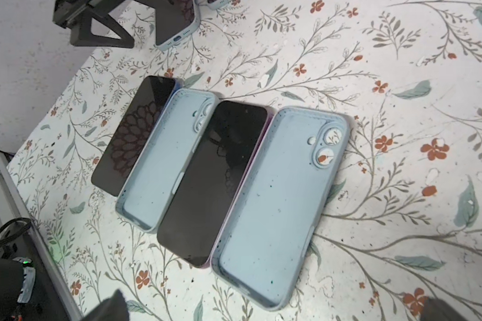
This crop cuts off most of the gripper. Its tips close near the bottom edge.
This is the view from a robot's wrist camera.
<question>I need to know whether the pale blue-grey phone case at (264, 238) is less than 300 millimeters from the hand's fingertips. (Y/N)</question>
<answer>Y</answer>
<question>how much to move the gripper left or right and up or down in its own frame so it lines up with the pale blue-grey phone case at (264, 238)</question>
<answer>left 6 millimeters, down 87 millimeters</answer>
